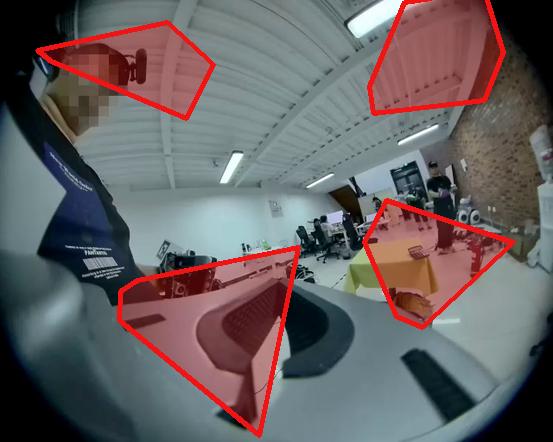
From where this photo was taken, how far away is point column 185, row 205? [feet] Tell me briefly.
Around 9.9ft.
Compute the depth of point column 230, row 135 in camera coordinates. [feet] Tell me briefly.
Maybe 6.9ft.
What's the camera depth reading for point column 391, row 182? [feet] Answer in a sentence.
Its depth is about 21.6ft.
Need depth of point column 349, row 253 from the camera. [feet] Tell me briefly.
About 10.3ft from the camera.
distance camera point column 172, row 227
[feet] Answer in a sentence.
It's 8.9ft away.
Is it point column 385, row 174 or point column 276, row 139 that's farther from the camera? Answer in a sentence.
Point column 385, row 174 sits farther back.
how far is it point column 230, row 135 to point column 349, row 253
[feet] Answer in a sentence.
The distance is about 12.6ft.
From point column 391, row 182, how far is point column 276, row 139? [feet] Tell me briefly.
Approximately 27.7ft.
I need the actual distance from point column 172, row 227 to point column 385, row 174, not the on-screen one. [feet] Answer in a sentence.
That's roughly 34.9ft.
